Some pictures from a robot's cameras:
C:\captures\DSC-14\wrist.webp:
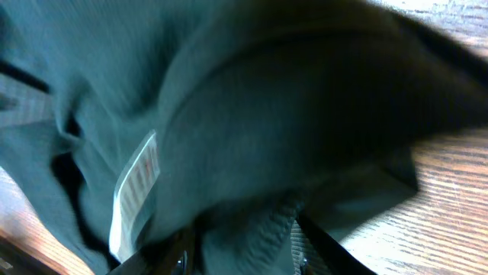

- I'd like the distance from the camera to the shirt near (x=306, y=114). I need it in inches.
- About 4.2 inches.
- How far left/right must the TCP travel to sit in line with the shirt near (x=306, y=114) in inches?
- 1.1 inches to the right, roughly.
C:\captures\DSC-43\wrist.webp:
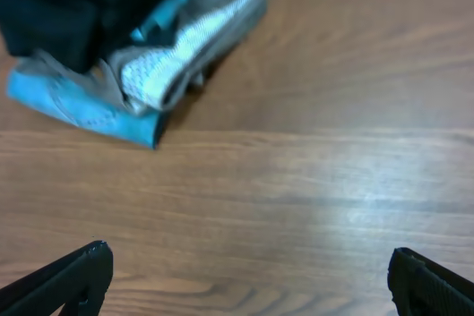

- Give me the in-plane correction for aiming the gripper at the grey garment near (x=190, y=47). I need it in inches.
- The move is 2.4 inches to the left and 1.7 inches up.
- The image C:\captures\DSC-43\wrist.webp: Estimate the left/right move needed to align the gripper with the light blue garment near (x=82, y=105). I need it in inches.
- 7.4 inches to the left.
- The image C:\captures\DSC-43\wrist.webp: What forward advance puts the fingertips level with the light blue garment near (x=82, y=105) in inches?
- Roughly 9.5 inches ahead of the tips.
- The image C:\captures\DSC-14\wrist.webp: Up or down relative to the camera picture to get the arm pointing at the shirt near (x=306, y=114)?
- Head up to aim at the shirt near (x=306, y=114).
